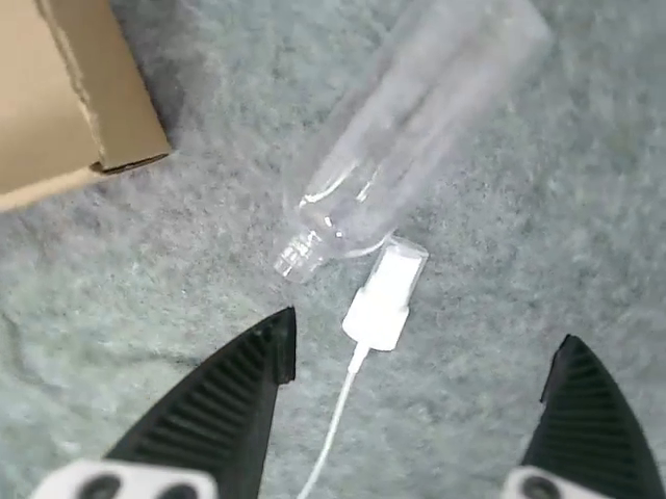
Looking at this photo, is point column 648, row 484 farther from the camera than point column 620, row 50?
nope

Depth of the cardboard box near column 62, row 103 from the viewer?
18.5 centimetres

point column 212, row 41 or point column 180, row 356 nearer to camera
point column 212, row 41

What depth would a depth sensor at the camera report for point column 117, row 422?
22.3 centimetres

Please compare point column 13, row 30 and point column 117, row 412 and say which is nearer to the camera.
point column 13, row 30

